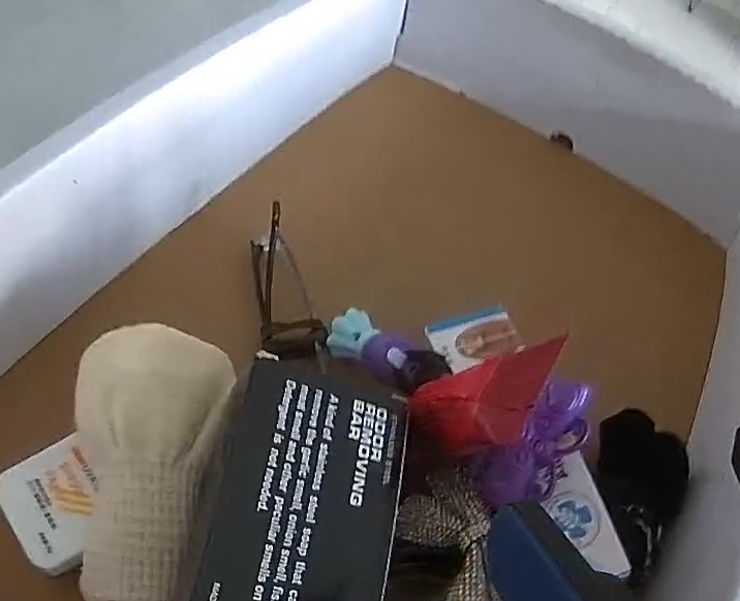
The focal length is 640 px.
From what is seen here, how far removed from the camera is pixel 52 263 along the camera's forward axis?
0.271m

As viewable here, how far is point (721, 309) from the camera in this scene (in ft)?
1.197

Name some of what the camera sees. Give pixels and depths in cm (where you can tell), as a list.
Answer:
- cream knitted roll (146, 465)
- black odor-removing bar package (301, 527)
- white box (48, 186): 25.4 cm

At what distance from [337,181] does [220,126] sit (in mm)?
77

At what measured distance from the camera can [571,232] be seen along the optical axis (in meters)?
0.383

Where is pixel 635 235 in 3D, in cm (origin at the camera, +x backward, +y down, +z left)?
(-39.3, -4.2, -17.5)

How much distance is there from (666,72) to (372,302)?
0.234 m

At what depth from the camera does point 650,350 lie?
33.9cm

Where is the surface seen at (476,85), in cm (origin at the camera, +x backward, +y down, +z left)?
(-43.6, -15.1, -8.1)

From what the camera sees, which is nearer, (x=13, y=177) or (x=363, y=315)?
(x=13, y=177)

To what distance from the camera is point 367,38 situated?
0.424m

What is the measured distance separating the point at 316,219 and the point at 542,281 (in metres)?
0.132

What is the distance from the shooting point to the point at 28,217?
249 mm

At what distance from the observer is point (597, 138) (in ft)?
1.357

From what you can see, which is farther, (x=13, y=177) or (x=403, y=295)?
(x=403, y=295)

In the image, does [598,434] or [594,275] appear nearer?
[598,434]

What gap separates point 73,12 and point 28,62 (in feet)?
0.914

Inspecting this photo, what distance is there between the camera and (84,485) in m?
0.237
